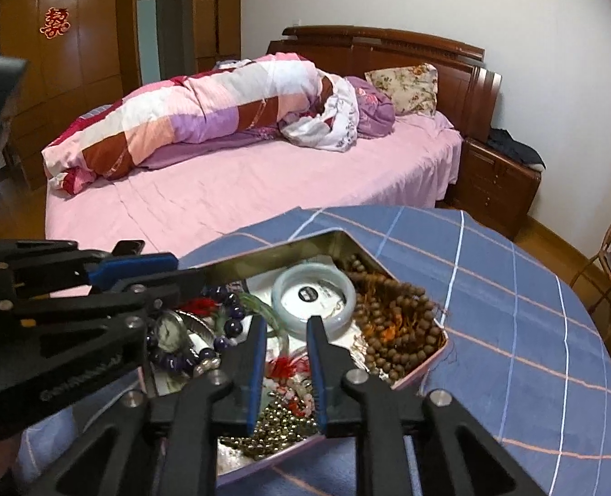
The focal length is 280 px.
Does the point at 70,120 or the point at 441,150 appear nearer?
the point at 441,150

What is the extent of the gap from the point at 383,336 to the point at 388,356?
1.6 centimetres

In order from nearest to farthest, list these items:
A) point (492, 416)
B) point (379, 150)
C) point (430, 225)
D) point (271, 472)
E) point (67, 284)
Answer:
point (67, 284)
point (271, 472)
point (492, 416)
point (430, 225)
point (379, 150)

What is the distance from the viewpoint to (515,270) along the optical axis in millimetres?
290

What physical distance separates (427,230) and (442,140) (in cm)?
120.7

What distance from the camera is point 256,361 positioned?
86 millimetres

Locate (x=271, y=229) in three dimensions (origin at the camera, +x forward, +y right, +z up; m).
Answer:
(0.315, -0.038, 0.021)

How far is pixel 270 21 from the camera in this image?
2116 mm

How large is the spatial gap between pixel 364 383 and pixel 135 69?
2.65 m

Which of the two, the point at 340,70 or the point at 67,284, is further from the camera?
the point at 340,70

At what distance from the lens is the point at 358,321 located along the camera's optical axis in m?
0.23

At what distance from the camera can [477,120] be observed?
51.96 inches

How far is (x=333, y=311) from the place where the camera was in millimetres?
238

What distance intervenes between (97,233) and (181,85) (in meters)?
0.62

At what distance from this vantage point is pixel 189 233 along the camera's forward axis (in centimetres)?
53.6

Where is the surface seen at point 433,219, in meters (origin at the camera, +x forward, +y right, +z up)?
(0.350, 0.175, 0.039)

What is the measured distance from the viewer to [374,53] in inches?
62.31

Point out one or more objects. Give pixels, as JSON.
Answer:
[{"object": "purple bead bracelet", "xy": [231, 325]}]
